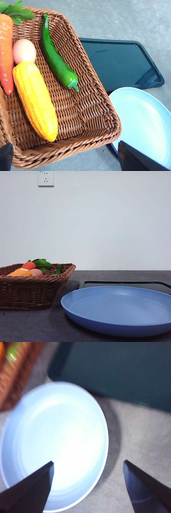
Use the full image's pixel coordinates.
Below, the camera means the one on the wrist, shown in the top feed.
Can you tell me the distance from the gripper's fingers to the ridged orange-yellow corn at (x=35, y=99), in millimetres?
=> 174 mm.
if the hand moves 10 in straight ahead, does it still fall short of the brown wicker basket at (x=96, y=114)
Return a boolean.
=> False
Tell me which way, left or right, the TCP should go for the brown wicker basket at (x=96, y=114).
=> Right.
